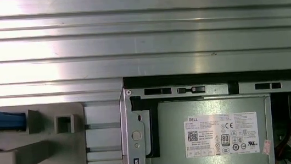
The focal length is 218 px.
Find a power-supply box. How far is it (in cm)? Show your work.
Pixel: (208, 137)
Endpoints: (159, 139), (271, 132)
Size in the image = sqrt((271 - 159)^2 + (139 - 132)^2) = 112 px
Real size: about 11.8 cm
Distance = focal length * real size / size in the image = 218 * 11.8 / 112 = 23.0 cm
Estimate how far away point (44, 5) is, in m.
0.38
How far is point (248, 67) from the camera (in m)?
0.39
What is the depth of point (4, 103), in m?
0.38
